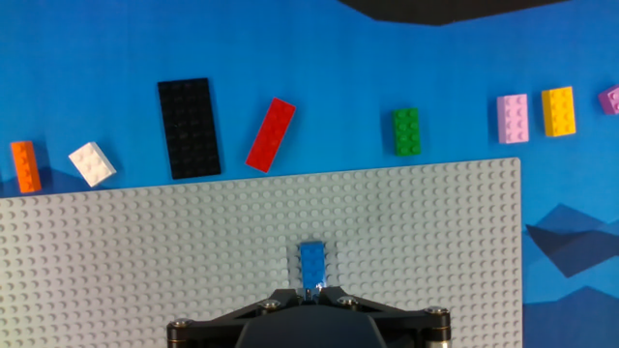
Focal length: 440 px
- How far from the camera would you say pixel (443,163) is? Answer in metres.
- Around 0.307 meters
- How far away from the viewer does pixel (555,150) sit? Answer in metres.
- Around 0.314 meters
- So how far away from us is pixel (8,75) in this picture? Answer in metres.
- Around 0.277 meters
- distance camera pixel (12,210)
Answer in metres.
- Around 0.285 meters
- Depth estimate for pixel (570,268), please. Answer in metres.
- Around 0.325 meters
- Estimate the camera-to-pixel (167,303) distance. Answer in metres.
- Around 0.301 meters
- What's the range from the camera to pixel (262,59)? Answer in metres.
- Around 0.290 meters
